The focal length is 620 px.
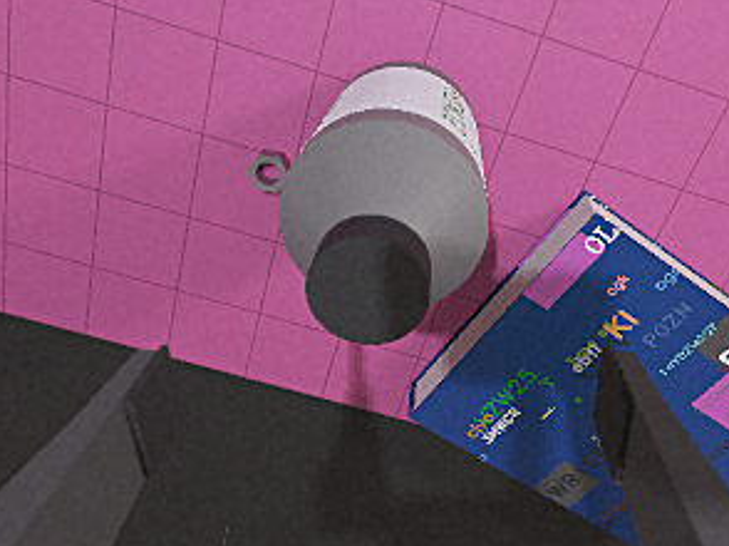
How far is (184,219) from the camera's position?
0.973 ft

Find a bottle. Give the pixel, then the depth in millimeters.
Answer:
(388, 202), 157 millimeters

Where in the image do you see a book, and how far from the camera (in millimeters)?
(693, 353), 268 millimeters

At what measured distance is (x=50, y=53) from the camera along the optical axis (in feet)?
0.87

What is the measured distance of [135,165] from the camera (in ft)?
0.94

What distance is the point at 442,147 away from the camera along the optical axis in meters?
0.17

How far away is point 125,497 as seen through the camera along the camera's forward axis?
110 mm

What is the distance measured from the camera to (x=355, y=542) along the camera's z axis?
0.39 m

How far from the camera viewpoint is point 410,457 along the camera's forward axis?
1.162ft

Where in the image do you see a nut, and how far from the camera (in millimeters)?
[261, 177], 276 millimeters

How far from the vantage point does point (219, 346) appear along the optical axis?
330 mm
